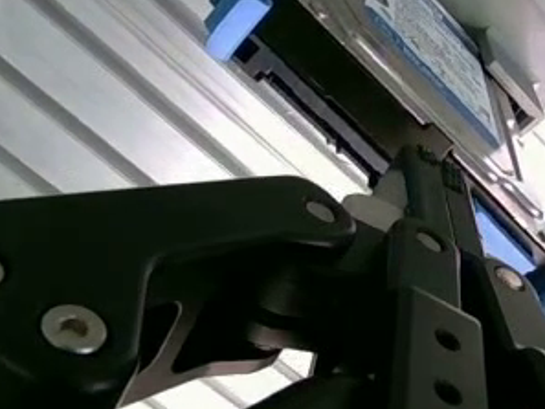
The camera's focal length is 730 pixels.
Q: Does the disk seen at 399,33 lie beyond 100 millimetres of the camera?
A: yes
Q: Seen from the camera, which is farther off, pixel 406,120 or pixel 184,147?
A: pixel 184,147
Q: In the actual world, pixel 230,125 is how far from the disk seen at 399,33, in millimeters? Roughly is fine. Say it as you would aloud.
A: one hundred fifty-eight millimetres
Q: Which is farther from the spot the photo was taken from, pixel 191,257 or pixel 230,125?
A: pixel 230,125
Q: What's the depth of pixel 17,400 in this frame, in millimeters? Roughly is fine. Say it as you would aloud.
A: seventy-two millimetres
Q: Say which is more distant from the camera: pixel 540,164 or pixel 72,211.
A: pixel 540,164
